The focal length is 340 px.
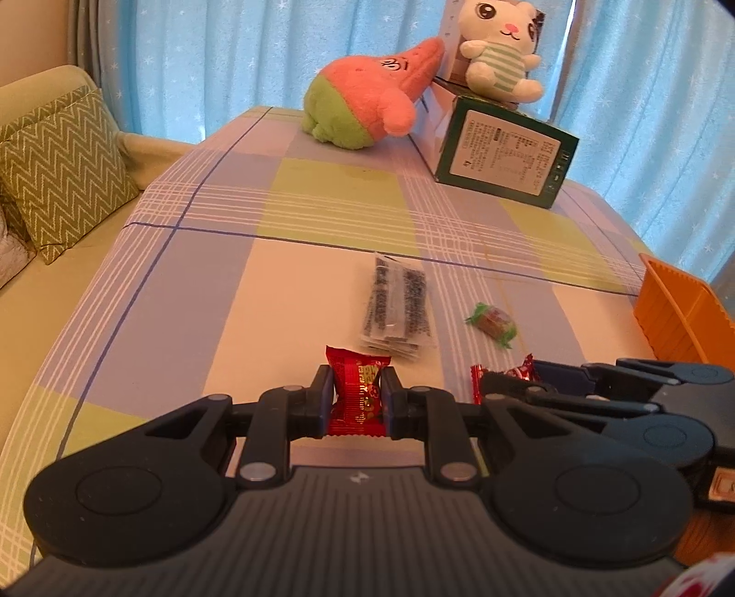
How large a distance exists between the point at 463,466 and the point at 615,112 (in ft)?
2.937

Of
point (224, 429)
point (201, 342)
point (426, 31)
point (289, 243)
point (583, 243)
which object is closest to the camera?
point (224, 429)

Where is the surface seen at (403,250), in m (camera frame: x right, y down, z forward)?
(0.040, -0.036, 0.308)

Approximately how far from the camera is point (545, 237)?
0.394 meters

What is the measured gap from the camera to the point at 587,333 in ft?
0.905

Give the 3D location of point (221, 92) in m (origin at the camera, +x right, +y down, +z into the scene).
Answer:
(-0.388, -0.561, 0.804)

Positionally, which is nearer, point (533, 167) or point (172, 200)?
point (172, 200)

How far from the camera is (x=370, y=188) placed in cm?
38.2

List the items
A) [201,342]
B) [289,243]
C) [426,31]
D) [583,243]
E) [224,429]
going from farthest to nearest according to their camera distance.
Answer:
1. [426,31]
2. [583,243]
3. [289,243]
4. [201,342]
5. [224,429]

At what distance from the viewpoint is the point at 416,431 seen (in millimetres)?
98

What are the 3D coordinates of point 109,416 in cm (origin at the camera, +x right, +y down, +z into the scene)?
(-14.3, 7.2, 14.9)

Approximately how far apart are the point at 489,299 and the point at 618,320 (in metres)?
0.180

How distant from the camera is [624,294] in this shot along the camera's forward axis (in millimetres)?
344

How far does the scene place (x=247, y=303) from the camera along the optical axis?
232 mm

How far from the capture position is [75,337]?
175 mm

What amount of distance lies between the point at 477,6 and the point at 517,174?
0.817ft

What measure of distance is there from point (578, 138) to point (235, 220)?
46.4cm

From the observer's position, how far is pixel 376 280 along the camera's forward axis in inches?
9.61

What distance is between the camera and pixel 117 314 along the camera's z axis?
198 millimetres

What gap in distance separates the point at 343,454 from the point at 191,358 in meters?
0.107

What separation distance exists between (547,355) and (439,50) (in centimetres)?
45.8

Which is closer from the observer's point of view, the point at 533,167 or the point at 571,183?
the point at 533,167

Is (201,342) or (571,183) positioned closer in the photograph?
(201,342)
